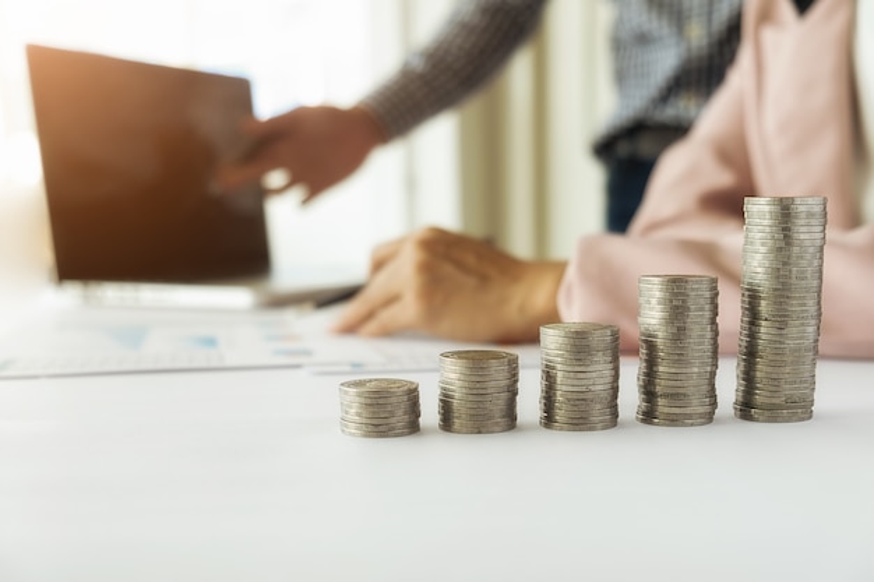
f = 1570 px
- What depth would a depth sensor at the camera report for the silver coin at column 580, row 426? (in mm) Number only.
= 470
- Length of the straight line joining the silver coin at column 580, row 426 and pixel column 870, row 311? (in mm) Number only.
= 145
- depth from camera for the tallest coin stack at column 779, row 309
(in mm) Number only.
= 471
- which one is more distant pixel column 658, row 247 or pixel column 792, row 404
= pixel column 658, row 247
